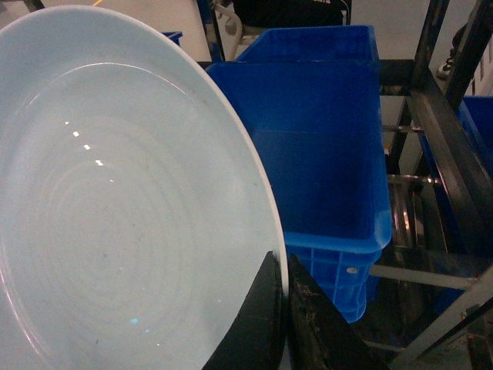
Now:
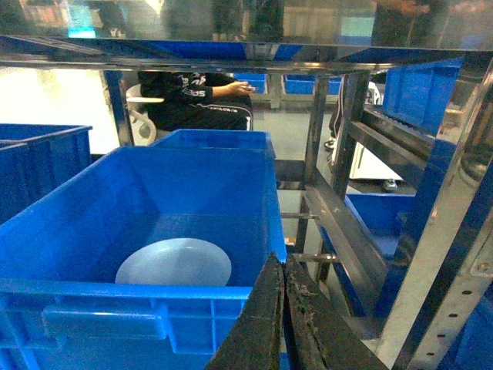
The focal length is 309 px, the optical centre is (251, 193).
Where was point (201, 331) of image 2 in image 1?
hidden
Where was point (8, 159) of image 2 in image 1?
hidden
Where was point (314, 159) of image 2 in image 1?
[427, 58]
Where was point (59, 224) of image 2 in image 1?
hidden
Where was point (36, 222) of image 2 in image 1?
hidden
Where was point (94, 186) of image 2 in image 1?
hidden
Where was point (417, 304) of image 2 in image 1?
out of view
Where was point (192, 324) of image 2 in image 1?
hidden
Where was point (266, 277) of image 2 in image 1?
on the gripper
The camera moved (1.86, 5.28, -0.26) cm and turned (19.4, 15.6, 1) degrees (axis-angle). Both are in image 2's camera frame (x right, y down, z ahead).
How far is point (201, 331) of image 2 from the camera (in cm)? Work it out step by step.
In image 1: hidden, so can't triangulate
Depth by eye ≈ 28.7 cm
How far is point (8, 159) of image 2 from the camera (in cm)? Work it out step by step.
In image 1: hidden, so can't triangulate
Depth by eye ≈ 70.3 cm
